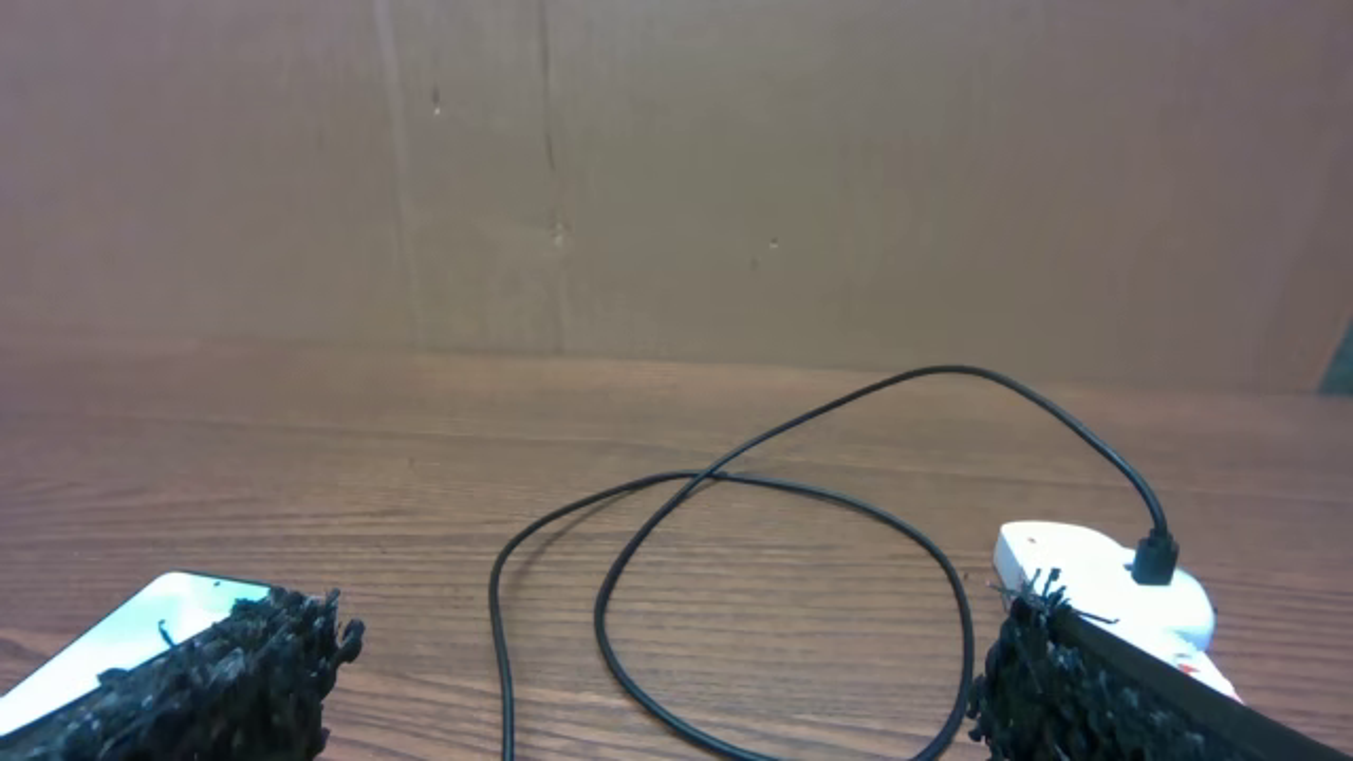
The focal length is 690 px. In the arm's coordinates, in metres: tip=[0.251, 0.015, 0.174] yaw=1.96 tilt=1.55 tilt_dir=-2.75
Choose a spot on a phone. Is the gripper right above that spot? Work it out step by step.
Phone: pixel (184, 601)
Where the gripper would land: below the picture
Offset right in the picture ~ -0.251 m
Offset up in the picture ~ 0.194 m
Picture right, in the arm's axes = (cos(yaw), sin(yaw)) = (cos(1.96), sin(1.96)) = (-0.379, 0.925)
Picture up, in the arm's axes = (-sin(yaw), cos(yaw)) = (-0.925, -0.379)
Move = offset right * picture right + offset up * picture up = -0.251 * (-0.379, 0.925) + 0.194 * (-0.925, -0.379) = (-0.084, -0.306) m
Goal = tip + move = (0.251, 0.015) + (-0.084, -0.306) = (0.167, -0.291) m
Length of the move = sqrt((-0.084)**2 + (-0.306)**2) = 0.317 m
Lined up (within 0.02 m)? 0.317 >= 0.02, so no
